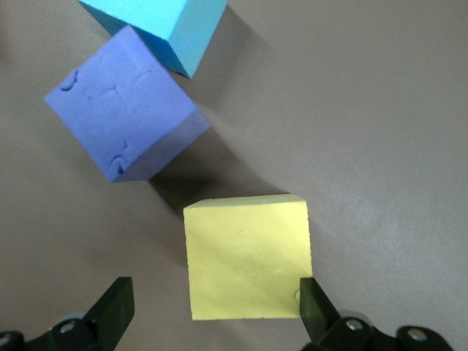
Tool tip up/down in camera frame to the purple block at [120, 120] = up
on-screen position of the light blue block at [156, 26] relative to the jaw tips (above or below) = above
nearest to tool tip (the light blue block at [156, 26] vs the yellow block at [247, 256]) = the yellow block
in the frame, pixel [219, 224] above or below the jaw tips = above
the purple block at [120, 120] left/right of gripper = left
